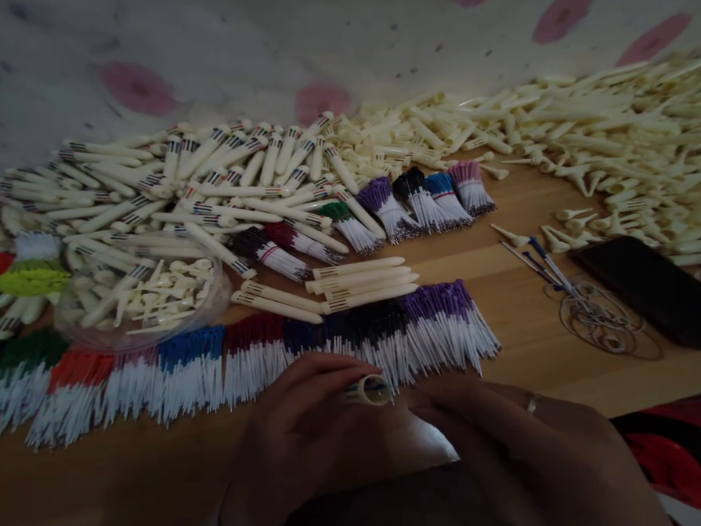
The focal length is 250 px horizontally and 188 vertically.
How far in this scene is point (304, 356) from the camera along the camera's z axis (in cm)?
18.8

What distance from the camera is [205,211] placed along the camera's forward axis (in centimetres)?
30.3

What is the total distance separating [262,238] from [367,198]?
158mm

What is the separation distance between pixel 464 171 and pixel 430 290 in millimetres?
232

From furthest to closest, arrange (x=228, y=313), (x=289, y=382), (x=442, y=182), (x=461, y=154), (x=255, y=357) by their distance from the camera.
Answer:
(x=461, y=154), (x=442, y=182), (x=228, y=313), (x=255, y=357), (x=289, y=382)

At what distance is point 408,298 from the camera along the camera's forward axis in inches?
11.64

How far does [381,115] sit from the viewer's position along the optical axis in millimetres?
396

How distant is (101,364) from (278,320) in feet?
0.704

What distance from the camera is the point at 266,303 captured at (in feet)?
0.970

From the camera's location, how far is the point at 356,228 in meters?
0.324

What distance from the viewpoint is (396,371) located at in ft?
0.858

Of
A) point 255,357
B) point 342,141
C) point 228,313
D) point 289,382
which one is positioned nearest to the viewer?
point 289,382

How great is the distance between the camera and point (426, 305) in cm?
29.0

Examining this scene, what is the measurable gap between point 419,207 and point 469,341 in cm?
21.7

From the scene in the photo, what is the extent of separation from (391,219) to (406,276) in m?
0.100

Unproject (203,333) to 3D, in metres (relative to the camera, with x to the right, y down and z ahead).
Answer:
(-0.176, 0.111, 0.287)

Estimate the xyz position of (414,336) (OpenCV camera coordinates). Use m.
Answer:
(0.070, 0.107, 0.280)

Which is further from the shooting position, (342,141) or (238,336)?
(342,141)

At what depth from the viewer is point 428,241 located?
347 millimetres

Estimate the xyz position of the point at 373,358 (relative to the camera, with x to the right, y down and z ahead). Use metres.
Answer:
(0.024, 0.132, 0.266)

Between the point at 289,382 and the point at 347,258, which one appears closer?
the point at 289,382

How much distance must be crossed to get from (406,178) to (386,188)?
0.029 meters

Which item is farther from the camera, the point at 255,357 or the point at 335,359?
the point at 255,357
